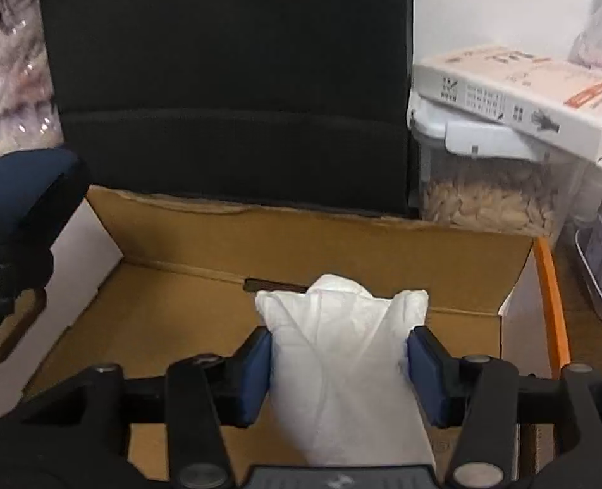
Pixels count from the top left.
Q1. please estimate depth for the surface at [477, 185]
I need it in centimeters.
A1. 27.8

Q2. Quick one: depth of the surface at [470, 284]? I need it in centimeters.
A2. 27.6

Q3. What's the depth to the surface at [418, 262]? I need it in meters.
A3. 0.278

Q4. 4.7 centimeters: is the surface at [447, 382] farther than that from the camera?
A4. yes

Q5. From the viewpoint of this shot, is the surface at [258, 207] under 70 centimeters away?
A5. yes

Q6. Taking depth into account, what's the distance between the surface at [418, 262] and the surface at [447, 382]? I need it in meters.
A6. 0.186

